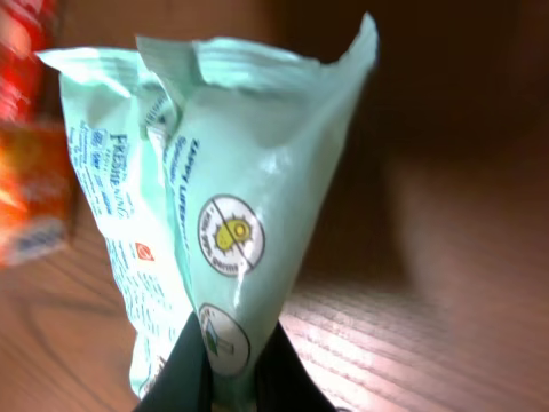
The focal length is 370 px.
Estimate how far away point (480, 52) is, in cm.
11.3
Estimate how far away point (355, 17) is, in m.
0.128
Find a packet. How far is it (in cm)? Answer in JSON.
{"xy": [8, 188], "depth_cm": 17.6}
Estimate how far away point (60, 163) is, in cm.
19.9
